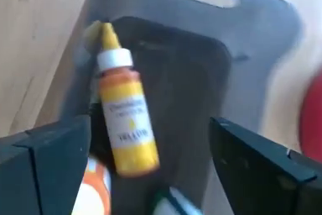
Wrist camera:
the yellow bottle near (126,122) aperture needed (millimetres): 34
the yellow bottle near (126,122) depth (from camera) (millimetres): 204
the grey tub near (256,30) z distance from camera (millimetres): 262
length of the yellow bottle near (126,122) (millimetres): 124
